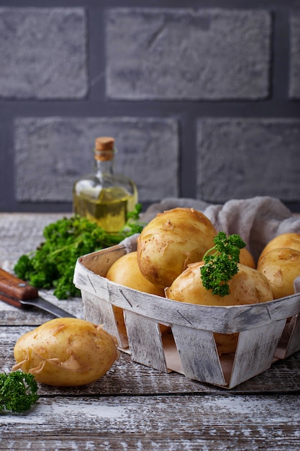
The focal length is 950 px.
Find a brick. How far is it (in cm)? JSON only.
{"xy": [75, 155], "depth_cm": 142.1}
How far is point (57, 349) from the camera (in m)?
0.717
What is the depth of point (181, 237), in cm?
75.0
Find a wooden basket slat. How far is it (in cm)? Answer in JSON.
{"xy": [255, 351], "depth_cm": 72.6}
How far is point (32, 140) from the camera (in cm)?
142.1
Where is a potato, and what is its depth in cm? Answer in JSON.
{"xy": [237, 296], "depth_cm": 71.7}
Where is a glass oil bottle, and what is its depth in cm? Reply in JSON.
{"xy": [105, 191], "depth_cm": 104.8}
